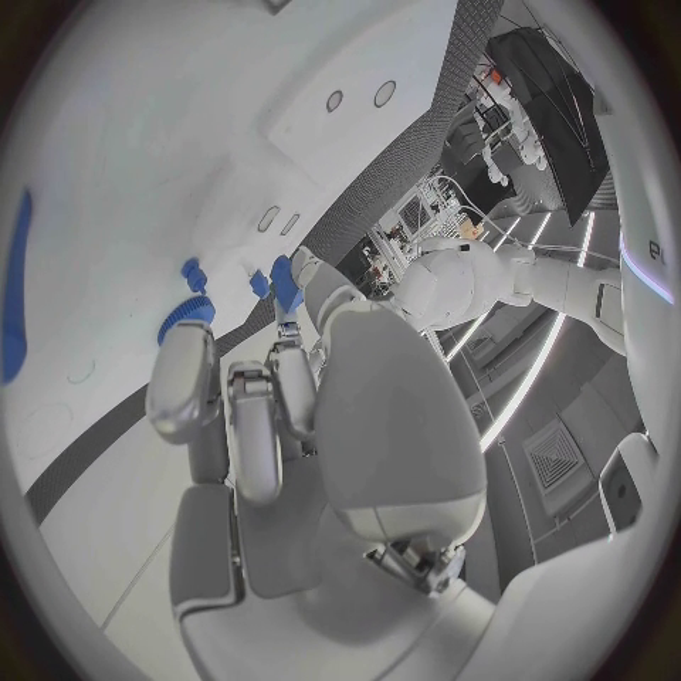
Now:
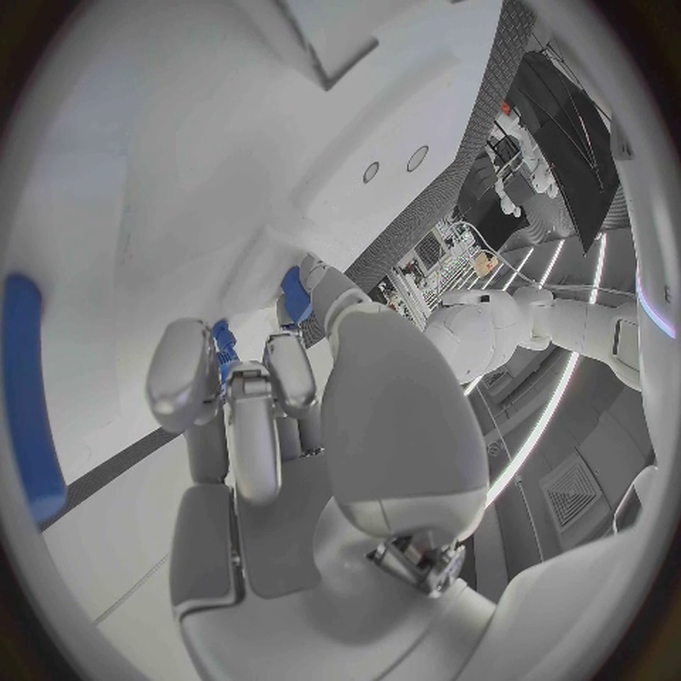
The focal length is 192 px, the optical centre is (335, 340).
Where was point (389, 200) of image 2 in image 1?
[360, 139]
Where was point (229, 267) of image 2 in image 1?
[196, 195]
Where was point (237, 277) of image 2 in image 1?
[205, 207]
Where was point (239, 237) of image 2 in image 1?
[204, 163]
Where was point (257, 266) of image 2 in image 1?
[224, 196]
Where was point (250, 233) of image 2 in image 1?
[215, 159]
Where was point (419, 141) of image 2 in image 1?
[385, 76]
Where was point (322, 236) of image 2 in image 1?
[290, 169]
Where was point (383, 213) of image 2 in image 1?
[355, 153]
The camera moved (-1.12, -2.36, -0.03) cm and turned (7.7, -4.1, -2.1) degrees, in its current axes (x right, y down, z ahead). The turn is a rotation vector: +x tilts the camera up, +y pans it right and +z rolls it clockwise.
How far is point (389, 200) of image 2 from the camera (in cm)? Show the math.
Same point in image 1: (360, 139)
Lens distortion: too large to triangulate
Depth ≈ 15.3 cm
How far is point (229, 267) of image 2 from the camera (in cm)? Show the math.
Same point in image 1: (196, 195)
Lens distortion: too large to triangulate
Depth ≈ 9.1 cm
